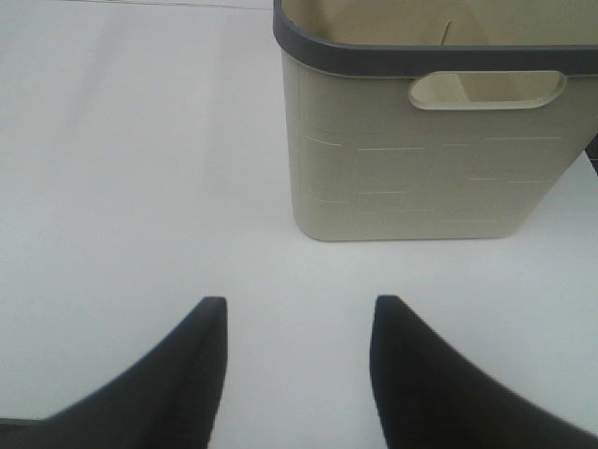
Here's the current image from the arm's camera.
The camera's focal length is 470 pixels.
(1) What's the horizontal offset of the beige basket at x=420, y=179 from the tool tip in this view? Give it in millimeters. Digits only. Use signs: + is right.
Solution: 87
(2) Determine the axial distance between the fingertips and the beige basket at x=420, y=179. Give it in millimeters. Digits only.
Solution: 201
